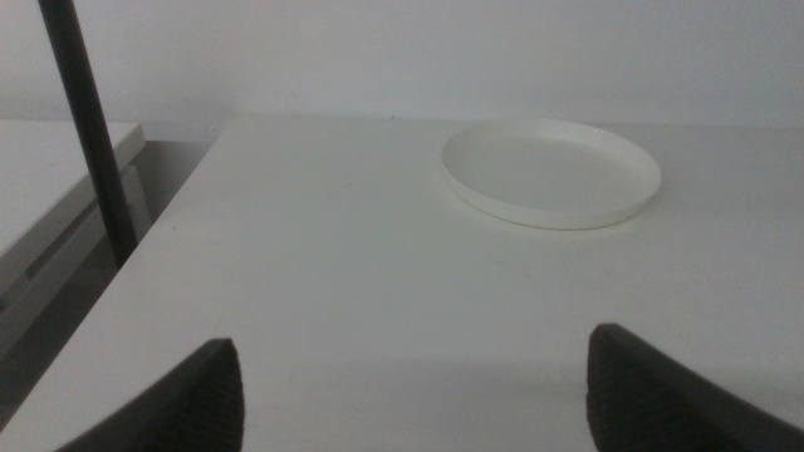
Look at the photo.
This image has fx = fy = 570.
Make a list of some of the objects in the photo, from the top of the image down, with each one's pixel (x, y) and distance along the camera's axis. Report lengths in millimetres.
1. black metal pole: [60, 18]; 333 mm
2. round white tray: [544, 173]; 512 mm

